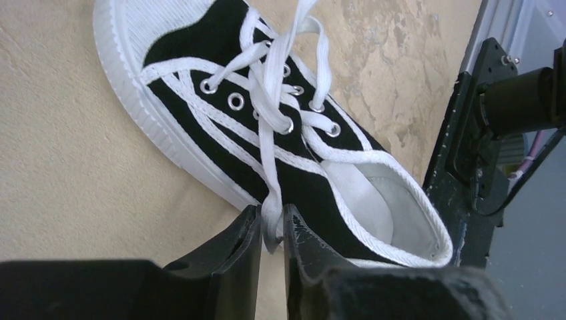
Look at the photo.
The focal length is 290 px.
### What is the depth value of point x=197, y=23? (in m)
0.147 m

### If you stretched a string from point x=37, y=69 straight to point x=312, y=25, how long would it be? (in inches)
5.8 in

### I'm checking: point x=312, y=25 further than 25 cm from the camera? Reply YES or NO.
NO

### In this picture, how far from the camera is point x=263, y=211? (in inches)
5.4 in

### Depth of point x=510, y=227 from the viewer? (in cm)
34.0 cm

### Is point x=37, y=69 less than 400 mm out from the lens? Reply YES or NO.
YES

